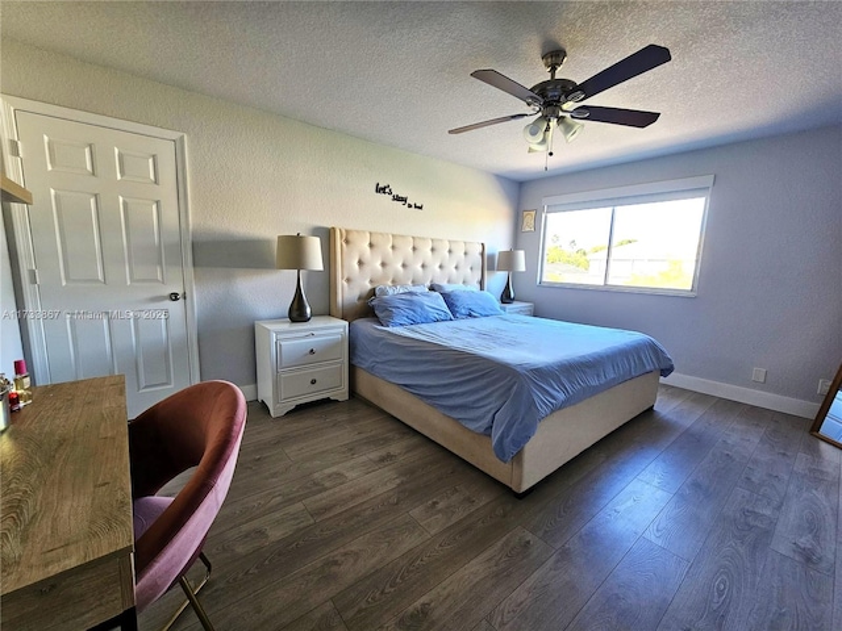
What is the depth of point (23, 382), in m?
1.08
